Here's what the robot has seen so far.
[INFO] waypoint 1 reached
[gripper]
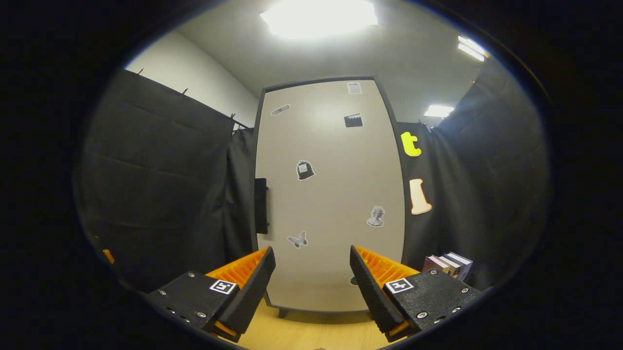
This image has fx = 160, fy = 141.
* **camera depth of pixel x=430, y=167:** 96.7 cm.
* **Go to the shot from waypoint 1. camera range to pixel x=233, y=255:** 105.8 cm.
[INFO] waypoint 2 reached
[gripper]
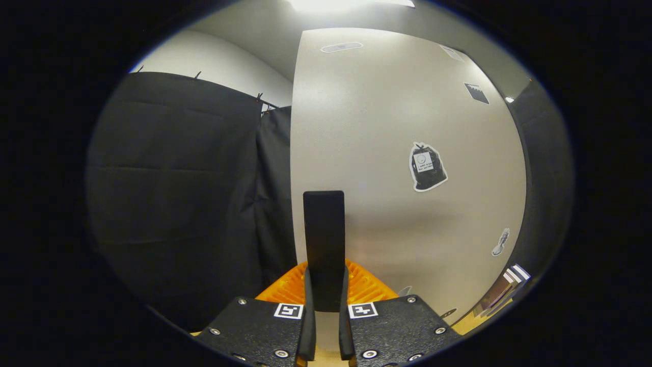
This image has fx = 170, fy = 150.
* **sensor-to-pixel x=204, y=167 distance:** 77.1 cm.
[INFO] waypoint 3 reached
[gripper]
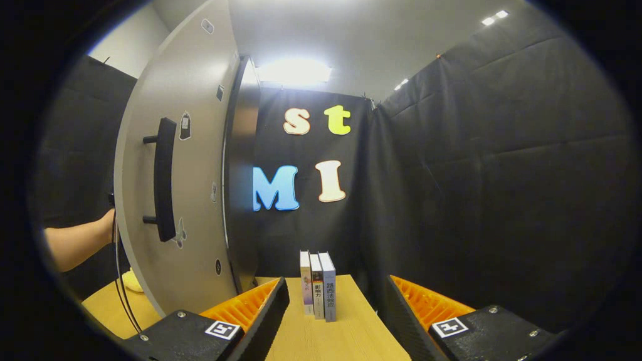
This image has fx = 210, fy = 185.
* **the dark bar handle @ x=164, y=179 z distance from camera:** 15.7 cm.
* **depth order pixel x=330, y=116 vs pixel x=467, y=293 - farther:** Pixel x=330, y=116.
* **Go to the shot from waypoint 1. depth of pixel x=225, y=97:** 161.4 cm.
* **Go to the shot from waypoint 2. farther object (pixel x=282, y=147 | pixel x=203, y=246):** Pixel x=282, y=147.
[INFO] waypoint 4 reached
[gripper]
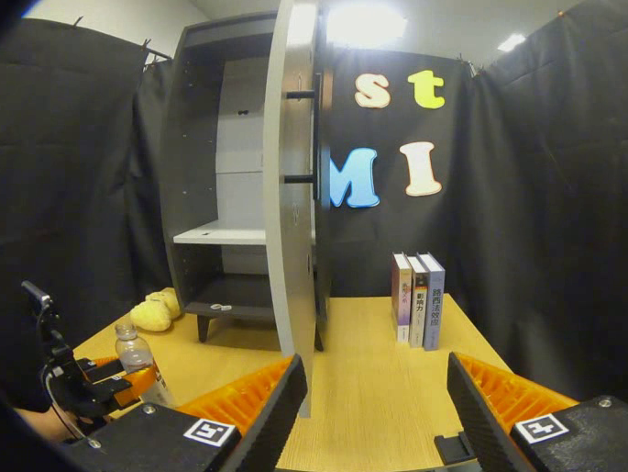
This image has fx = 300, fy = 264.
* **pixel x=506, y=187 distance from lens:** 96.8 cm.
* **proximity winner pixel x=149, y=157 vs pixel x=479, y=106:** Pixel x=479, y=106.
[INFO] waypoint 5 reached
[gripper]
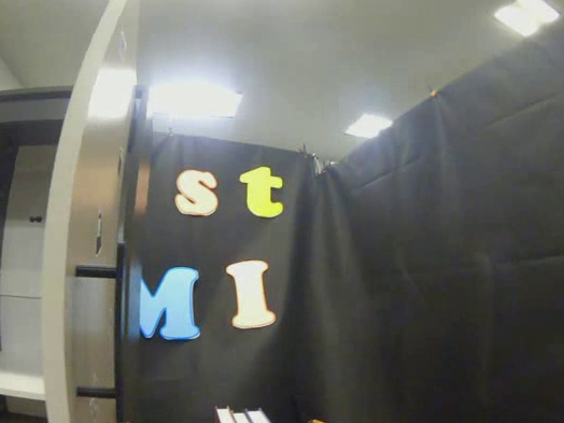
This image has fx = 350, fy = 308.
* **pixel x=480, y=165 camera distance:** 75.9 cm.
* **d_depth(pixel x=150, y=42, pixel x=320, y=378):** 111.8 cm.
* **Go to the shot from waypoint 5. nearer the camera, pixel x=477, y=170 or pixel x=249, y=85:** Pixel x=477, y=170.
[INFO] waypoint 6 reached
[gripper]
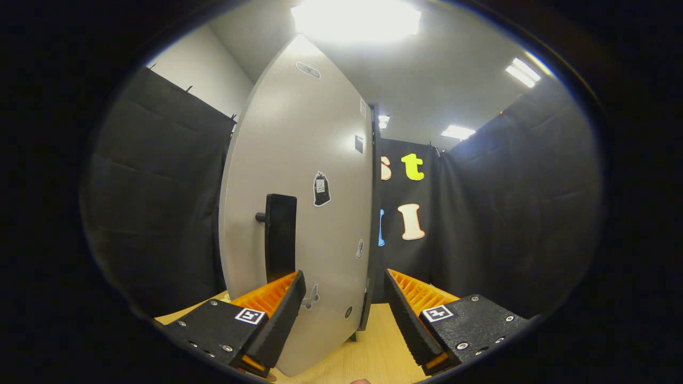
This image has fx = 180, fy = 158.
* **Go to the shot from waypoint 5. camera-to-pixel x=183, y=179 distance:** 136.3 cm.
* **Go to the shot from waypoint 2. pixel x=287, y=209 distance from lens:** 104.0 cm.
